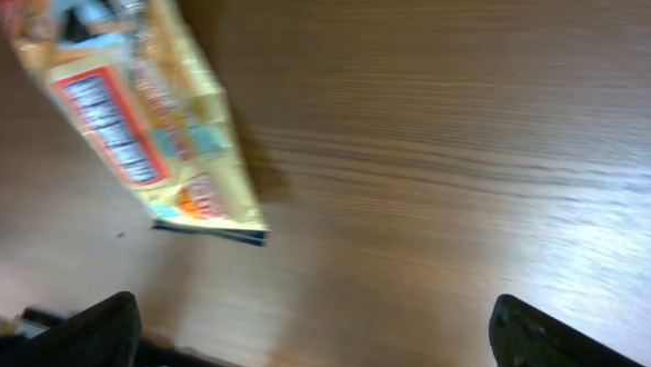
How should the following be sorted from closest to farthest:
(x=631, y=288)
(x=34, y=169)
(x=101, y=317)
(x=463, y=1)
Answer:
1. (x=101, y=317)
2. (x=463, y=1)
3. (x=631, y=288)
4. (x=34, y=169)

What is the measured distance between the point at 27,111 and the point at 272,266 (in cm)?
27.6

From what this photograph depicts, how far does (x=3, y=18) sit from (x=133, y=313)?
0.33 metres

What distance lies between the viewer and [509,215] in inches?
9.31

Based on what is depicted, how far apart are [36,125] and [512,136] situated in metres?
0.41

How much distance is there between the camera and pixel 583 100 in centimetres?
19.0

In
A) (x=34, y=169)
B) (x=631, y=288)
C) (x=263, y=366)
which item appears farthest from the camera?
(x=263, y=366)

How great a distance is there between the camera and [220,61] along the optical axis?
0.790ft

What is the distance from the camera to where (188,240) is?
13.99 inches

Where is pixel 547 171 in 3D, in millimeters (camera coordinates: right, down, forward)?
(130, -7, 214)

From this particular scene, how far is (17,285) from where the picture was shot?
0.55m

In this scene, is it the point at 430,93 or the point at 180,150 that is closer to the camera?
the point at 430,93

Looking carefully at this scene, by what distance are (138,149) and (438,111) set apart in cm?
19.2

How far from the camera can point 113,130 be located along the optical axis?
0.737ft

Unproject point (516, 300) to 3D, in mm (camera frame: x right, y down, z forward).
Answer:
(46, 28, 88)

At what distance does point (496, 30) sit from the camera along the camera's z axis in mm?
185

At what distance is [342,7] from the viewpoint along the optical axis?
20.1 cm

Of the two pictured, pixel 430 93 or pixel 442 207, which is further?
pixel 442 207

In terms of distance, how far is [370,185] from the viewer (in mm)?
256

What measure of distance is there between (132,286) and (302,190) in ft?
0.98

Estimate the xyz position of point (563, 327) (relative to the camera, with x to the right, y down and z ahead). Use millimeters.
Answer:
(48, 29, 75)

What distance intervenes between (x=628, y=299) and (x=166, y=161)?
320mm

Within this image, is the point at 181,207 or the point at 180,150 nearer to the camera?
the point at 180,150
